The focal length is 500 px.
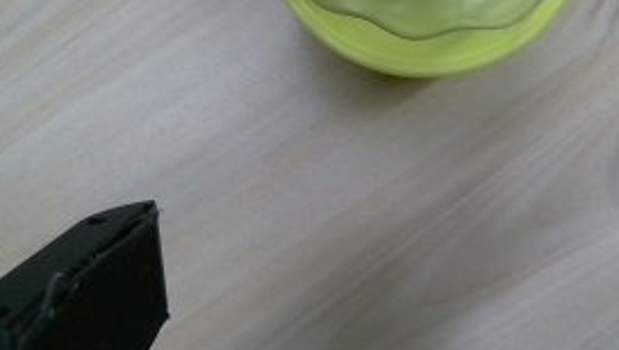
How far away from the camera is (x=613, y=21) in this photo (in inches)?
6.19

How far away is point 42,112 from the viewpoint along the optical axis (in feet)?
0.578

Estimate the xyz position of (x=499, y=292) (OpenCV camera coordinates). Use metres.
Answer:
(0.060, 0.037, 0.150)

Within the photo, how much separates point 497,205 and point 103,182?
0.424 feet

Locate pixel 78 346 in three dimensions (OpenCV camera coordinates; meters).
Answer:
(-0.031, 0.023, 0.069)

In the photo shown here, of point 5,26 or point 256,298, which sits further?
point 5,26

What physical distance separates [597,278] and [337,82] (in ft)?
0.344

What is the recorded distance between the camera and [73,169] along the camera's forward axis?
0.172m

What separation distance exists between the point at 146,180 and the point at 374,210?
2.97 inches

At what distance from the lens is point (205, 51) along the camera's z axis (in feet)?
0.565

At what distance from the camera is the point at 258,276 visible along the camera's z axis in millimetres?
160

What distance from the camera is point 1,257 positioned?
0.560 feet

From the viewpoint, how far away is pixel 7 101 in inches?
7.01

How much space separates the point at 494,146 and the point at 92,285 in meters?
0.126

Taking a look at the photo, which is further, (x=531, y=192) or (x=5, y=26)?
(x=5, y=26)

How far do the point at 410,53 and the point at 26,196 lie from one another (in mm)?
133

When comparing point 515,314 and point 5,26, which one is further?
point 5,26

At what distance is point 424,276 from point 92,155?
116mm

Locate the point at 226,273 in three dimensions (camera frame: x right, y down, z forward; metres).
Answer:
(-0.026, 0.032, 0.161)

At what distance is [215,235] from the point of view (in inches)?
6.43

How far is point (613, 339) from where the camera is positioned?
14.4 cm
